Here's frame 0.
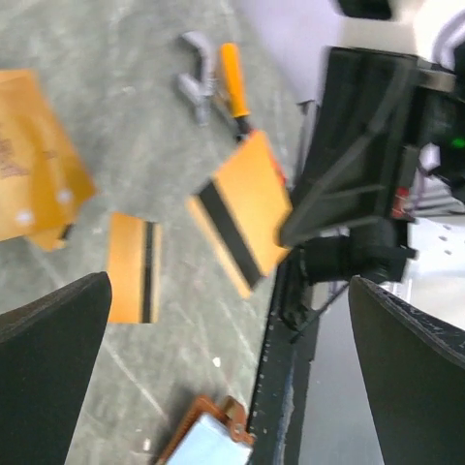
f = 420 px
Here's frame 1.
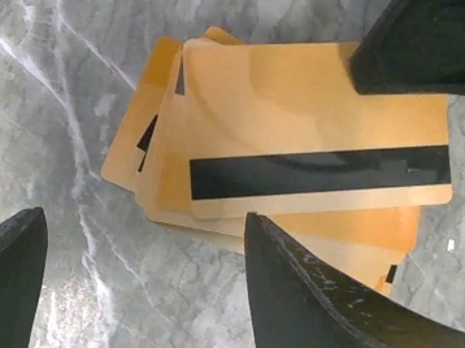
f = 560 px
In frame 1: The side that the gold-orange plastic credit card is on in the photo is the right.
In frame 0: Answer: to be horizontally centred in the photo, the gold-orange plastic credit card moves right.
